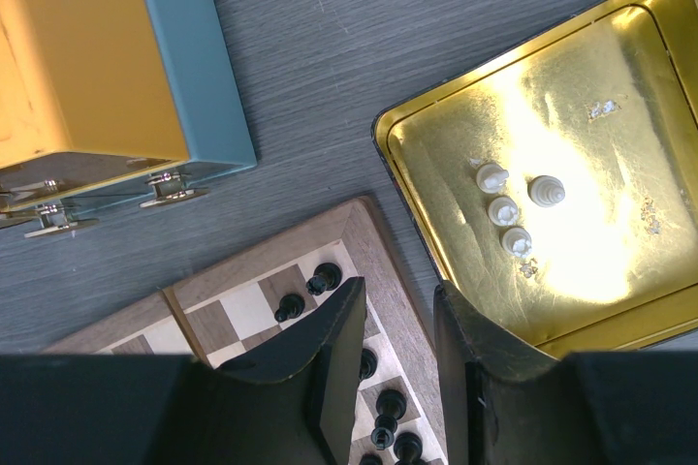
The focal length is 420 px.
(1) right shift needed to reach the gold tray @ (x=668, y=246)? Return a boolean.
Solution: True
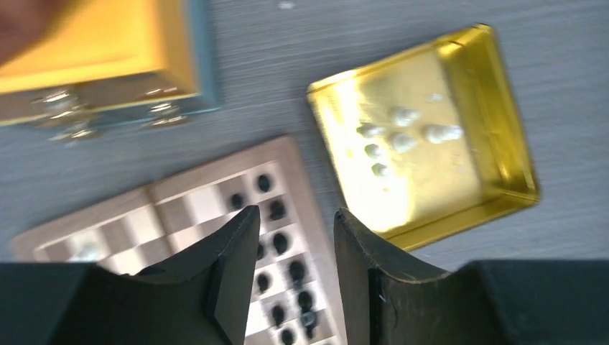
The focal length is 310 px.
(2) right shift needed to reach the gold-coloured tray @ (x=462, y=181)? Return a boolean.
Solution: True
